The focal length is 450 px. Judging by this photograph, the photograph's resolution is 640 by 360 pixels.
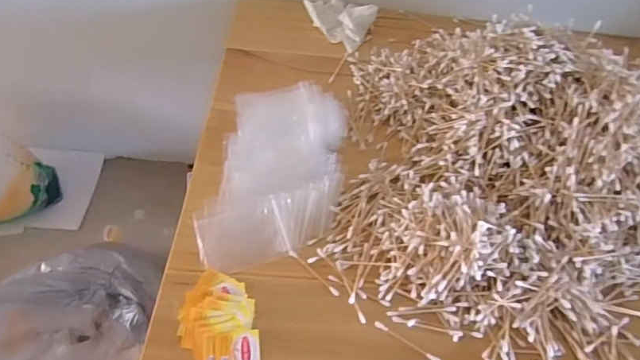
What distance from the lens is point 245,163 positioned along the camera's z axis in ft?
1.887

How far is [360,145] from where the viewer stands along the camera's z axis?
64.8 centimetres

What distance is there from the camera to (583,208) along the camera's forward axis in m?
0.559

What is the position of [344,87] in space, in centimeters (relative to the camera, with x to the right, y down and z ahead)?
(3.8, -14.8, 71.3)

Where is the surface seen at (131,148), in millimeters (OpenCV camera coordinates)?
(-671, -114, 1576)

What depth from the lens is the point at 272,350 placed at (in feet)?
1.565

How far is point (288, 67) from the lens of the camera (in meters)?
0.742

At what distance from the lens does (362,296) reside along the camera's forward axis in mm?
518

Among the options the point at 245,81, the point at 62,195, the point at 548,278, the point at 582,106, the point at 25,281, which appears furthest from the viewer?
the point at 62,195

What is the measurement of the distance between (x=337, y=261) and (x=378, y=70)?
325mm

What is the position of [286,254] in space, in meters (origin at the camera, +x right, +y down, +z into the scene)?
(-0.041, 0.088, 0.537)

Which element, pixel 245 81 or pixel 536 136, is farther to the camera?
pixel 245 81

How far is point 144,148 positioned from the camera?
160.2 cm

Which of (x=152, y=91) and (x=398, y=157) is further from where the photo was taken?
(x=152, y=91)

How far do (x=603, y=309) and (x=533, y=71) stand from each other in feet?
1.001

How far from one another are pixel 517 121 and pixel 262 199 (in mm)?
343

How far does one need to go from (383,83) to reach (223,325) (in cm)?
42.0

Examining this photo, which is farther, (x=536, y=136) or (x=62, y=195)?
(x=62, y=195)

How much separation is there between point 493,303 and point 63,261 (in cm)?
95.8

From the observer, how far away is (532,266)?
0.535 meters

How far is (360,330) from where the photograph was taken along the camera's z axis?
0.497m

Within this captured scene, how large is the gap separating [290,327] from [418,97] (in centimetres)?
36.9

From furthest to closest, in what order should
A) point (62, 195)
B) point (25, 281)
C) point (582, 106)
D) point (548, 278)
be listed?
point (62, 195) > point (25, 281) > point (582, 106) > point (548, 278)
